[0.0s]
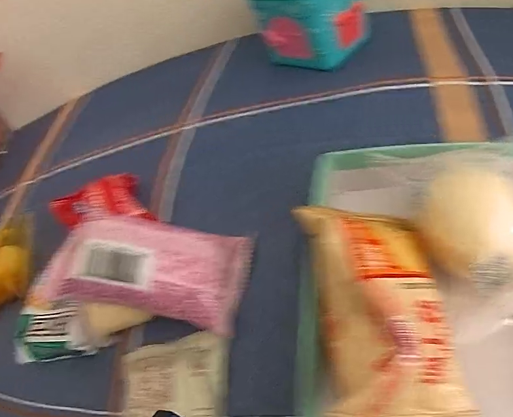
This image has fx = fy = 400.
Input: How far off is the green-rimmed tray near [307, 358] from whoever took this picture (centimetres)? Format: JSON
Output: {"answer_cm": 15}
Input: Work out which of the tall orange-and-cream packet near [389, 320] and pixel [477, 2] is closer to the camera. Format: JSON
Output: {"answer": "tall orange-and-cream packet near [389, 320]"}
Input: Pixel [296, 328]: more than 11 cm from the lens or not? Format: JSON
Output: {"answer": true}
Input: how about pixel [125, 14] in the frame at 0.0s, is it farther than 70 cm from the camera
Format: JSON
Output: {"answer": false}
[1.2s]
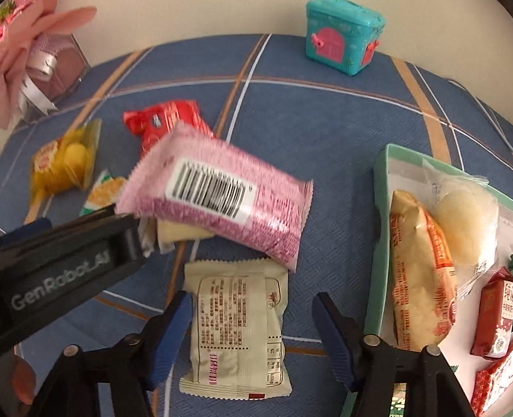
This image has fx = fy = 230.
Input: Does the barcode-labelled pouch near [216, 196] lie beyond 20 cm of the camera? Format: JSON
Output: {"answer": false}
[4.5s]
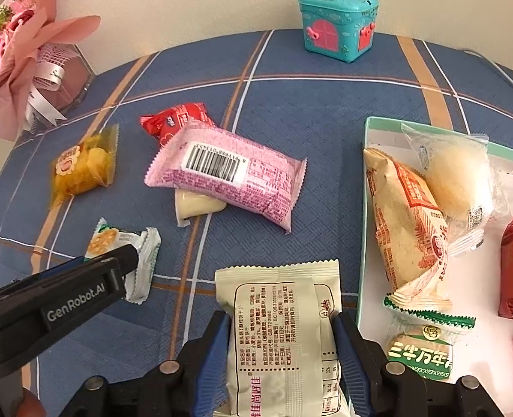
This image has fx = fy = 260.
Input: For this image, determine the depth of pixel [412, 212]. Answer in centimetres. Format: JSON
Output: {"answer_cm": 13}
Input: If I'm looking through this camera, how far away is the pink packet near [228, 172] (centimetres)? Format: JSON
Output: {"answer_cm": 16}
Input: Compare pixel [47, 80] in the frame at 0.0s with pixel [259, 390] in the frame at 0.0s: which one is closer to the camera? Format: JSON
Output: {"answer": "pixel [259, 390] in the frame at 0.0s"}
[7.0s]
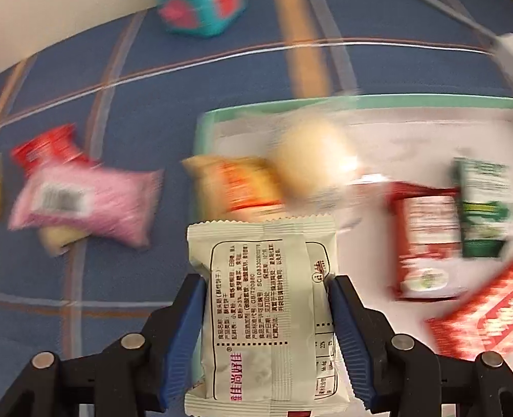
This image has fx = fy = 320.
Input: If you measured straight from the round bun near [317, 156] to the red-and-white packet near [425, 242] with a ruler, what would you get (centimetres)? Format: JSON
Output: {"answer_cm": 9}
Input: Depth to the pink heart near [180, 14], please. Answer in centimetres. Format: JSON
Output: {"answer_cm": 28}
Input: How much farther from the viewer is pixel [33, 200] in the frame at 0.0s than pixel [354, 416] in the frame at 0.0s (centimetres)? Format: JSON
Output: {"answer_cm": 25}
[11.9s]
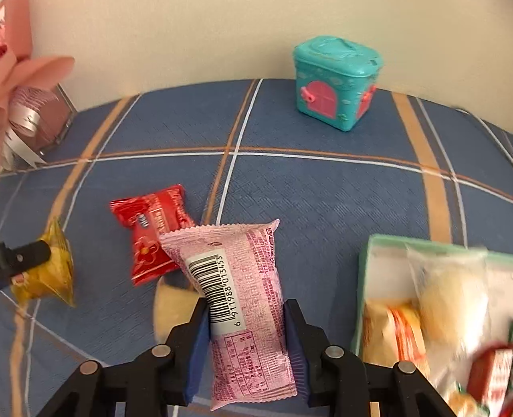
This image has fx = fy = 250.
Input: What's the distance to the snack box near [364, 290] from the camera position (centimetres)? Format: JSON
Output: {"answer_cm": 14}
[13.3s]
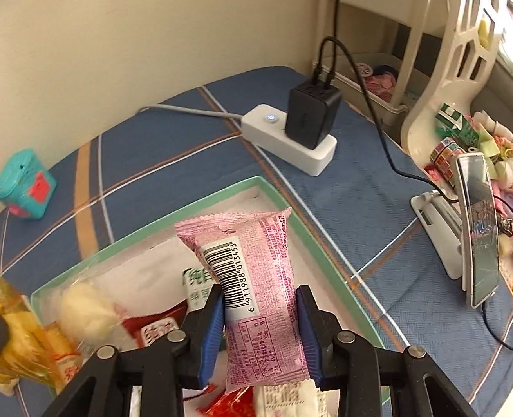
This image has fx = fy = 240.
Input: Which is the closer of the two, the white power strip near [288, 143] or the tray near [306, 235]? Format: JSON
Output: {"answer": "tray"}
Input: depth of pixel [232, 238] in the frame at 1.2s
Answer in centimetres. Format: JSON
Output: {"answer_cm": 12}
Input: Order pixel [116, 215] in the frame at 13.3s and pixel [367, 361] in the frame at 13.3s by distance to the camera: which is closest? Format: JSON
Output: {"answer": "pixel [367, 361] in the frame at 13.3s"}
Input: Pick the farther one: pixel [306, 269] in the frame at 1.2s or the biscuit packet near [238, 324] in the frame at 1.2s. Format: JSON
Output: {"answer": "pixel [306, 269] in the frame at 1.2s"}
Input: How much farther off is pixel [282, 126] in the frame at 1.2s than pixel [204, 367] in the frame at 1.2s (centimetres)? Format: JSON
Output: {"answer_cm": 8}
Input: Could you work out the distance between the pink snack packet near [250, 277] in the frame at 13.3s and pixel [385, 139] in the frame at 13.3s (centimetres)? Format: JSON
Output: {"answer_cm": 31}
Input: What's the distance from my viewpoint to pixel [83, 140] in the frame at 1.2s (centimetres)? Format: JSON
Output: {"answer_cm": 17}
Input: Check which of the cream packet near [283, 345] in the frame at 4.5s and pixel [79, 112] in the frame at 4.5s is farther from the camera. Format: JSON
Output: {"answer": "pixel [79, 112] in the frame at 4.5s"}
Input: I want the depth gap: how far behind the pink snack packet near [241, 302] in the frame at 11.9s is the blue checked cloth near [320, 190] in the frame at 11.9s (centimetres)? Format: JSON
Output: {"answer_cm": 11}
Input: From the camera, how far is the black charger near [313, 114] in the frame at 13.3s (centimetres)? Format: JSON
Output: {"answer_cm": 22}
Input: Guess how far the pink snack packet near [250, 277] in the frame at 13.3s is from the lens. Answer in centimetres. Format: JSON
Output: {"answer_cm": 11}
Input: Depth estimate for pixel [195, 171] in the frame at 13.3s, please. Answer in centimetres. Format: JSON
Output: {"answer_cm": 27}
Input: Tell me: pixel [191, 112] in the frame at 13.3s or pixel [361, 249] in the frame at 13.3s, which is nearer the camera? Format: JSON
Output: {"answer": "pixel [361, 249] in the frame at 13.3s"}
